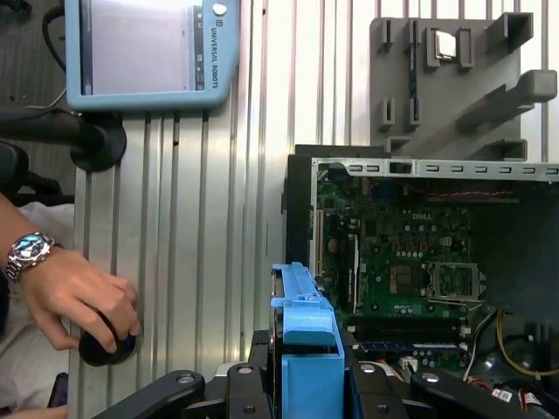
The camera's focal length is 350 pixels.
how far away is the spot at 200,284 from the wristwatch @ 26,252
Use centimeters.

22.0 centimeters

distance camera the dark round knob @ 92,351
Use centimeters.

41.8 centimeters

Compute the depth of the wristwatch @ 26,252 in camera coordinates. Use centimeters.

43.3 centimeters

